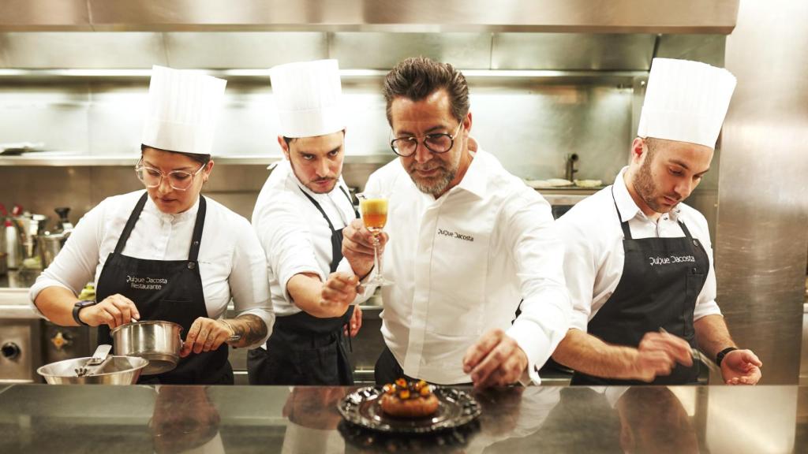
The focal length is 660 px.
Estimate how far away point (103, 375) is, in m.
1.743
